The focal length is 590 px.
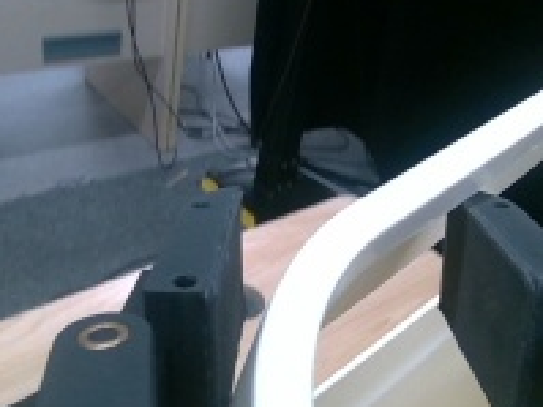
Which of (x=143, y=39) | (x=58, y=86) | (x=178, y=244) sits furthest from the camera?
(x=58, y=86)

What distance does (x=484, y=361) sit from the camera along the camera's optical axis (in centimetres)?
8.7

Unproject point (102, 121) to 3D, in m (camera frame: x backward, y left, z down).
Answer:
(-1.922, 0.544, -0.264)

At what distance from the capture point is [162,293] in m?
0.072

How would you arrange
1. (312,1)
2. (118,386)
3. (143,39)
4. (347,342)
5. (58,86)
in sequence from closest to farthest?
(118,386) → (347,342) → (312,1) → (143,39) → (58,86)

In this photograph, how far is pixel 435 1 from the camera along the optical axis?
1.392 metres

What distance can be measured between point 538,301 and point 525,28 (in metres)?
1.328

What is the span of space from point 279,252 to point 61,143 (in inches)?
52.24

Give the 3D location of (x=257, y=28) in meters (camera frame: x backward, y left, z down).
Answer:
(-1.480, 0.033, -0.436)

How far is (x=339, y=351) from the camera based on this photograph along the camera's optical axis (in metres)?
0.542

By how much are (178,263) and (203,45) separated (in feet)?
5.625

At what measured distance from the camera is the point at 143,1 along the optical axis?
152.7cm

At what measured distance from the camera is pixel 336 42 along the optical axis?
5.095ft

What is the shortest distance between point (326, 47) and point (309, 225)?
0.957 meters

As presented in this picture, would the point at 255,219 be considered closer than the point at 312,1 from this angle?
No

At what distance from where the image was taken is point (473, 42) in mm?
1345

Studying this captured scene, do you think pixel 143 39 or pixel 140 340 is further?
pixel 143 39

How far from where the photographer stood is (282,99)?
1.559 metres

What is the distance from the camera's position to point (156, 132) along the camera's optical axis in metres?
1.794

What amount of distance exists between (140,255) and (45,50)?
1.801 feet

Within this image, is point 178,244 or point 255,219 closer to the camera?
point 178,244

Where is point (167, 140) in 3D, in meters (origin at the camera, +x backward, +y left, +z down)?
(-1.801, 0.312, -0.190)
